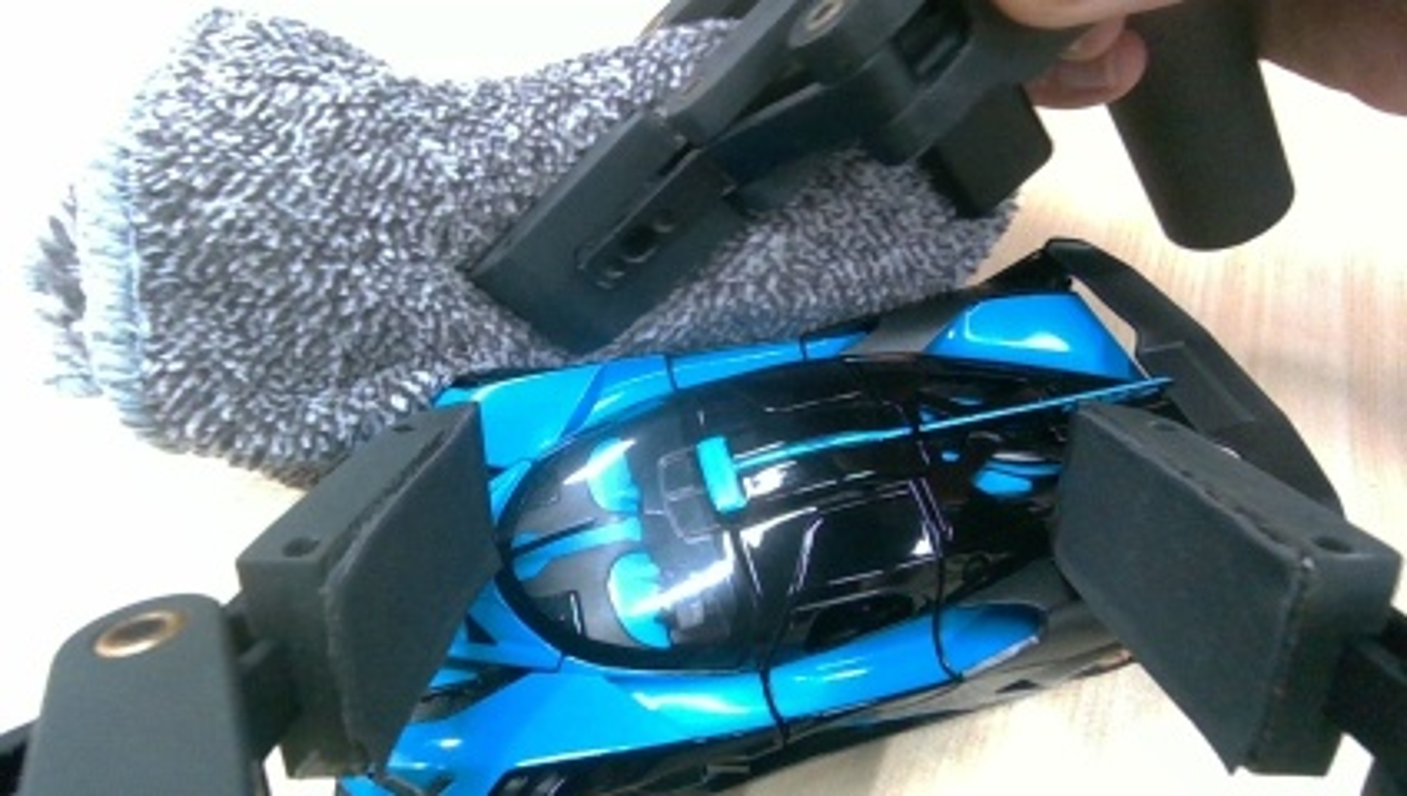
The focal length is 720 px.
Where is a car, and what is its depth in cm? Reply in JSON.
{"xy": [778, 588], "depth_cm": 9.4}
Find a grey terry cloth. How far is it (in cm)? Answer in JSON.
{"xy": [260, 306], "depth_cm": 10.1}
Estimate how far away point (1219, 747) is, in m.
0.067
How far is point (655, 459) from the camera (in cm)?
10.7
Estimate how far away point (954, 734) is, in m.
0.112
